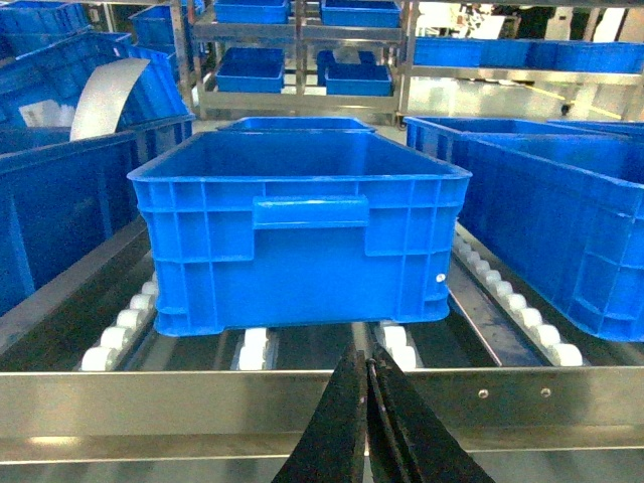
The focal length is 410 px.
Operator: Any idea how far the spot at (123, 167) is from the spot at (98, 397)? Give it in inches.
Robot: 18.5 inches.
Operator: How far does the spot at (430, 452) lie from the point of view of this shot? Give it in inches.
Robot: 2.6 inches.
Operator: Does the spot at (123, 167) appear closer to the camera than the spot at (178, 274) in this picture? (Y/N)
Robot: N.
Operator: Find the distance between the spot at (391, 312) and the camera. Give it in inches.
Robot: 17.1 inches.
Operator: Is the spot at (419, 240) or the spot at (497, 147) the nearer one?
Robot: The spot at (419, 240).
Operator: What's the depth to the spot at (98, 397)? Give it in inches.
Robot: 13.2 inches.
